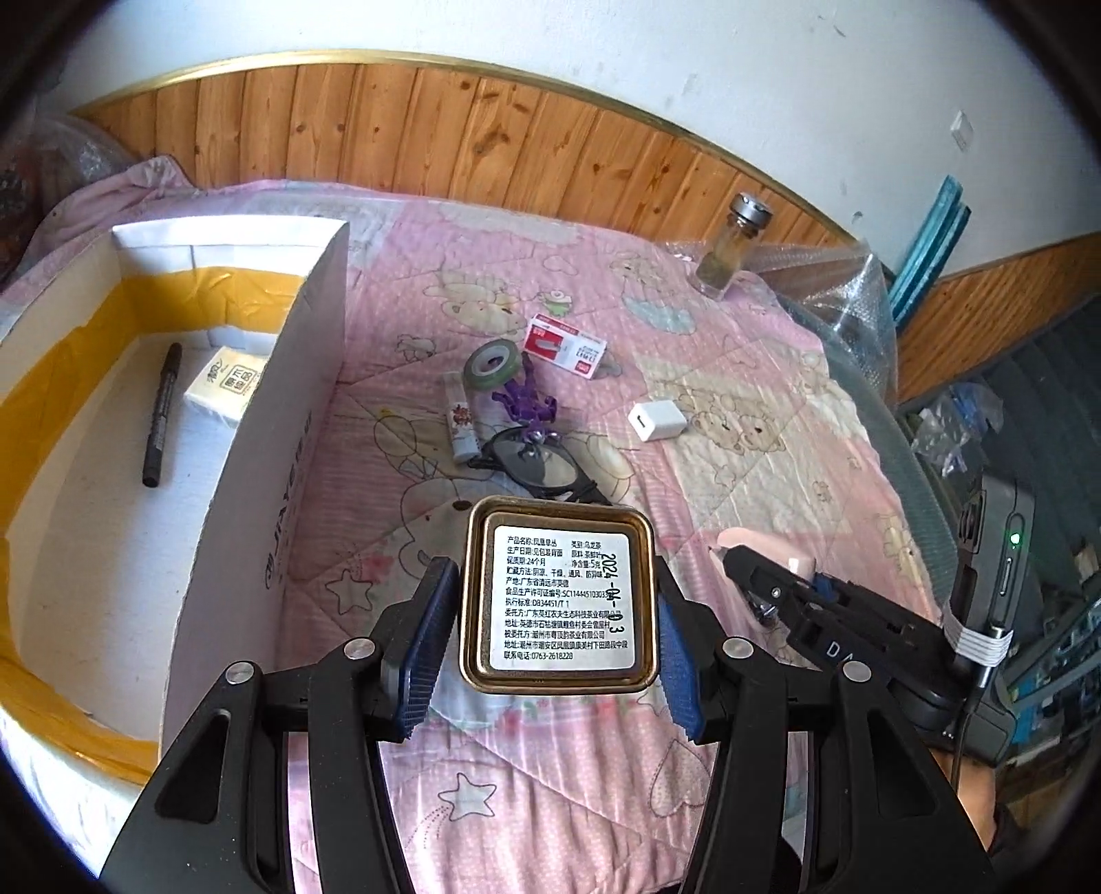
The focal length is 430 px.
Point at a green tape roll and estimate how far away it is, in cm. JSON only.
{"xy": [491, 360], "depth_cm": 34.7}
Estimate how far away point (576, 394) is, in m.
0.365
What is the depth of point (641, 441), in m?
0.354
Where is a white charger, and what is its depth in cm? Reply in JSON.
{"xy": [658, 420], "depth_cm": 34.9}
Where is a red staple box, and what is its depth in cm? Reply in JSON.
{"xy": [563, 344], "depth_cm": 36.4}
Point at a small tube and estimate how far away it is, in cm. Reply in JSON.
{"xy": [460, 419], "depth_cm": 29.8}
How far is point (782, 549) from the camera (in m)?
0.199
